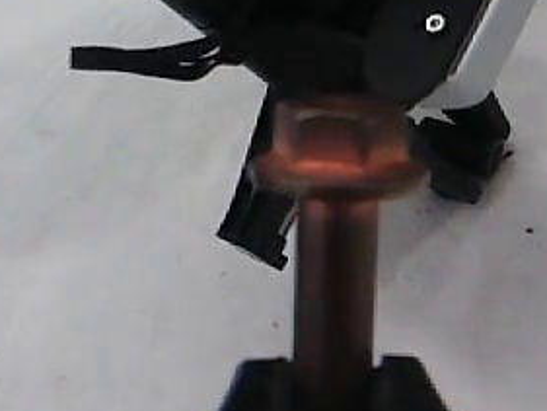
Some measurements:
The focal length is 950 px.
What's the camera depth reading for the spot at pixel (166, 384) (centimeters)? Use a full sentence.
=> The estimated depth of the spot at pixel (166, 384) from the camera is 39.6 cm.
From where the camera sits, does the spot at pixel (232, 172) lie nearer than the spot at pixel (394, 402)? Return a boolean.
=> False
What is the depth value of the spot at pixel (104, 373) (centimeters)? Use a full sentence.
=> The estimated depth of the spot at pixel (104, 373) from the camera is 40.6 cm.
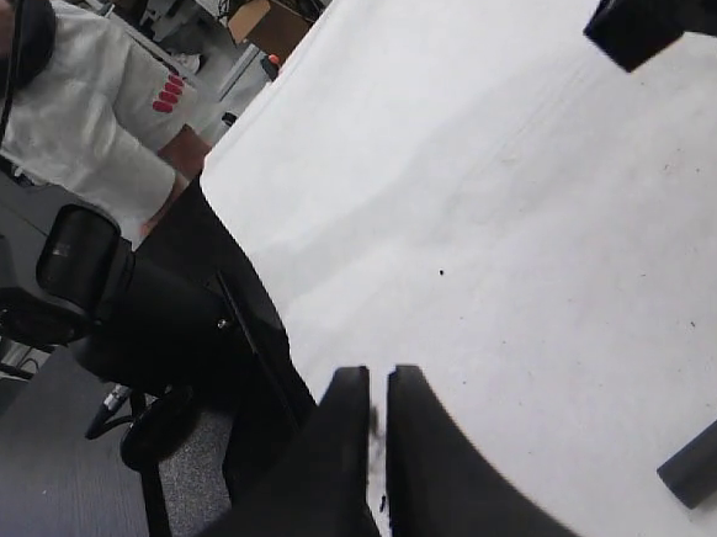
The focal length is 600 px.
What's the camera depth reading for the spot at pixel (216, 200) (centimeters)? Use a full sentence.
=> The estimated depth of the spot at pixel (216, 200) from the camera is 64.6 cm.
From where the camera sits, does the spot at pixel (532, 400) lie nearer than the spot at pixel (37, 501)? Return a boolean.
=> True
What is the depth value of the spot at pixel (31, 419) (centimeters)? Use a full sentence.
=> The estimated depth of the spot at pixel (31, 419) from the camera is 70.5 cm.
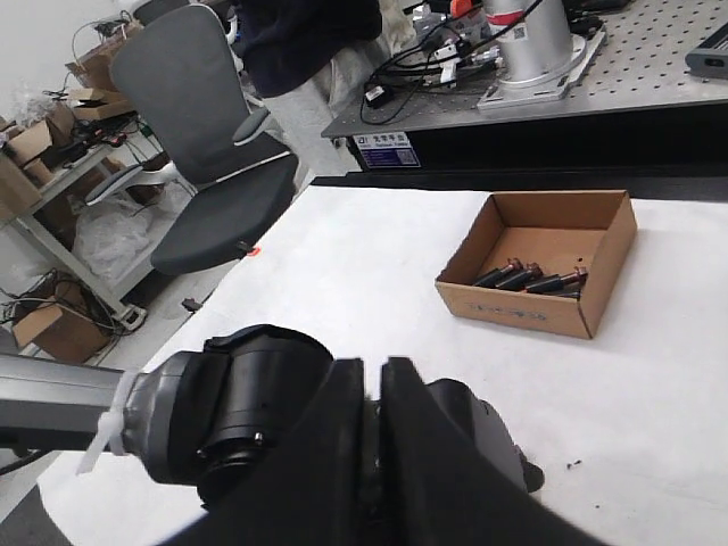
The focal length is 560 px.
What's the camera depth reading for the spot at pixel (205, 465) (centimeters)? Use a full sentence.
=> The estimated depth of the spot at pixel (205, 465) from the camera is 26.4 cm.
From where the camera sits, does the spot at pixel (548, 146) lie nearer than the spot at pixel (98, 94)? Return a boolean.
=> True
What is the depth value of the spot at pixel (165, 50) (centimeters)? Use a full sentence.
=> The estimated depth of the spot at pixel (165, 50) from the camera is 170.3 cm.
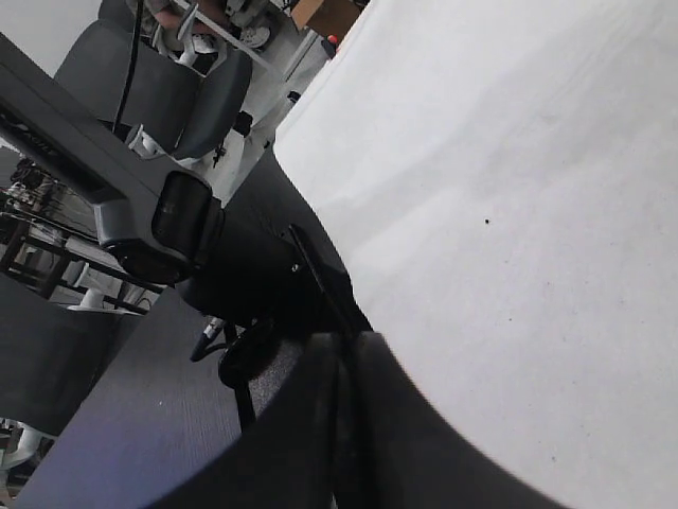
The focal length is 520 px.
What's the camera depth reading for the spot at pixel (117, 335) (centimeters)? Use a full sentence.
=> The estimated depth of the spot at pixel (117, 335) from the camera is 196.7 cm.
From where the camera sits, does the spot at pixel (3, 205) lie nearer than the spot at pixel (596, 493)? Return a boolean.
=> False
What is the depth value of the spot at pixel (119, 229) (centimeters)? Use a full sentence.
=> The estimated depth of the spot at pixel (119, 229) from the camera is 41.8 cm.
